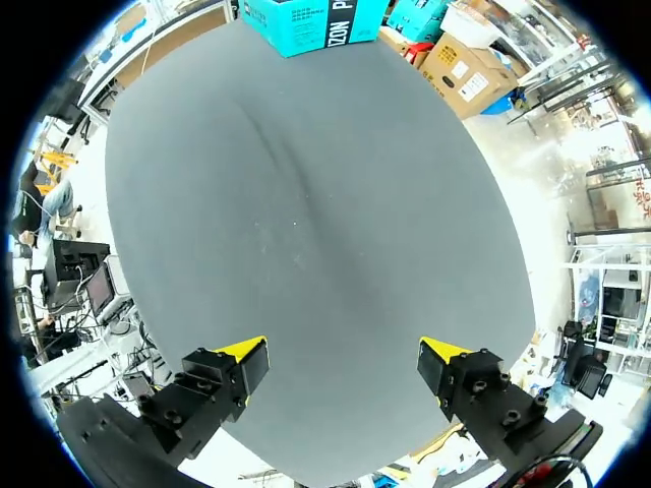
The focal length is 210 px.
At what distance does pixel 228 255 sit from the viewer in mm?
259

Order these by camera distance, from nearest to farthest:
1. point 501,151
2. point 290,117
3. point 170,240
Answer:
point 170,240, point 290,117, point 501,151

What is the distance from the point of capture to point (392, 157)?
0.972ft

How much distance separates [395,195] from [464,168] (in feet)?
0.55

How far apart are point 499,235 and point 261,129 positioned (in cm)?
46.1

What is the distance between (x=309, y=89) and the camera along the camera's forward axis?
0.909 ft

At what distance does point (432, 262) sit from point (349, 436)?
1.092 feet

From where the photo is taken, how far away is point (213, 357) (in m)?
0.06

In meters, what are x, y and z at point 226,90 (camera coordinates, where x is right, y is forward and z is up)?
(-0.203, 0.253, 0.302)

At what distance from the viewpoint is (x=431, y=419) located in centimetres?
30.8

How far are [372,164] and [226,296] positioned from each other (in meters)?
0.28

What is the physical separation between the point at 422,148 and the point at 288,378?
16.44 inches

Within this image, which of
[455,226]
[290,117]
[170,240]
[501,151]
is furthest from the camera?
[501,151]

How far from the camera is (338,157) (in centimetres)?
28.3

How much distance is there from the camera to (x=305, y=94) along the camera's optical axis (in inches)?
10.86

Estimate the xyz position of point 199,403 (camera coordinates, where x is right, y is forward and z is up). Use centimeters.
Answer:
(-4.0, 4.1, -4.2)

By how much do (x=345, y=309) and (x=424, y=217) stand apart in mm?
180

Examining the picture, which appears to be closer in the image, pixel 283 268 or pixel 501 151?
pixel 283 268

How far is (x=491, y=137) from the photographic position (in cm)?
123.6

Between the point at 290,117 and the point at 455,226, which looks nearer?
the point at 290,117

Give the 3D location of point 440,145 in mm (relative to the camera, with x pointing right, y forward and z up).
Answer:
(181, 312, 202)

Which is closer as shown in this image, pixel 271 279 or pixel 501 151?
pixel 271 279

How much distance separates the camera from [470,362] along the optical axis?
0.219 ft
